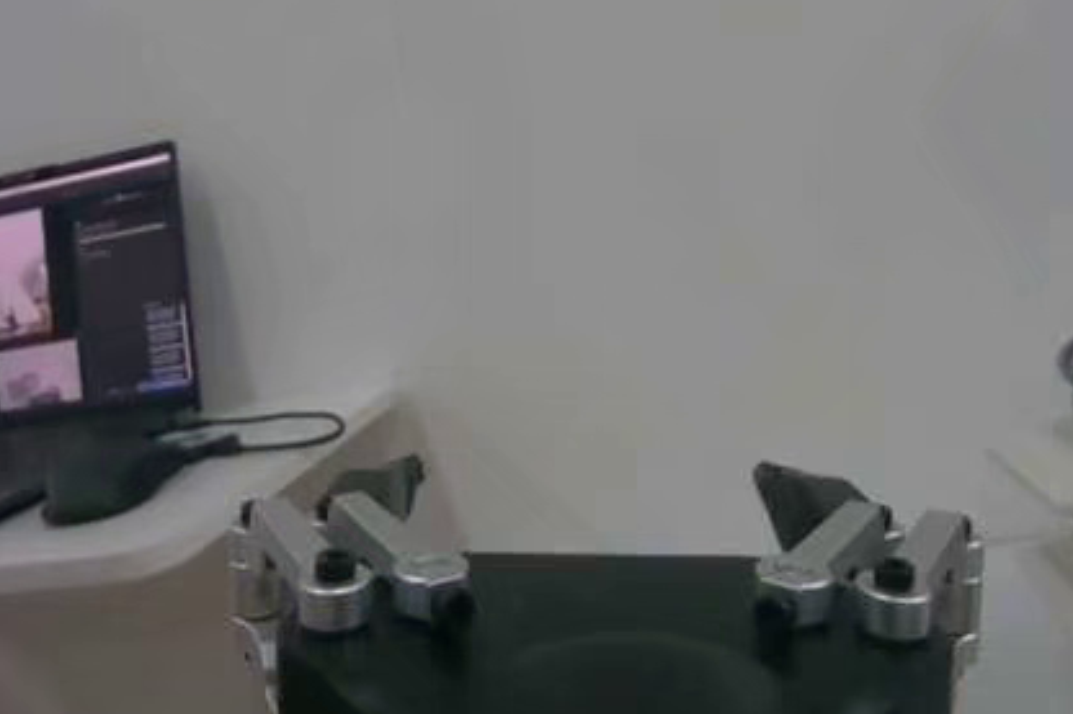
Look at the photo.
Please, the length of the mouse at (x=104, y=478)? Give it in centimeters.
9.8 centimeters end to end.
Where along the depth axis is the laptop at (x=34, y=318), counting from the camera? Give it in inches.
About 32.7 inches from the camera.
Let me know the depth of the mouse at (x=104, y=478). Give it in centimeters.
It's 53.5 centimeters away.
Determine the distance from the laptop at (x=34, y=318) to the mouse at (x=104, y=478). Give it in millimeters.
Looks like 384 millimeters.
